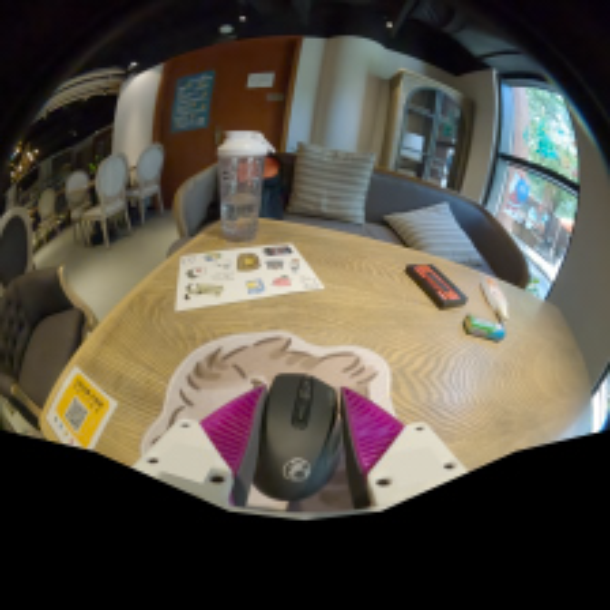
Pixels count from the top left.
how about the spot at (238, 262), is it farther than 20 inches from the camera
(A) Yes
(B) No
B

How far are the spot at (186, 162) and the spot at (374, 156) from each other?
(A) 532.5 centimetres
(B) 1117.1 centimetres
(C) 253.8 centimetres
C

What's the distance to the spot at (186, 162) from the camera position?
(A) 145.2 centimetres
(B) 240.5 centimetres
B

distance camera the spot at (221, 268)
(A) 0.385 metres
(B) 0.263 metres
A

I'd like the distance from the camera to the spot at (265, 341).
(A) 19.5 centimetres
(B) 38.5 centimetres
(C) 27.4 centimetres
C

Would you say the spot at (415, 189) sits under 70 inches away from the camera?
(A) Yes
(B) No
A

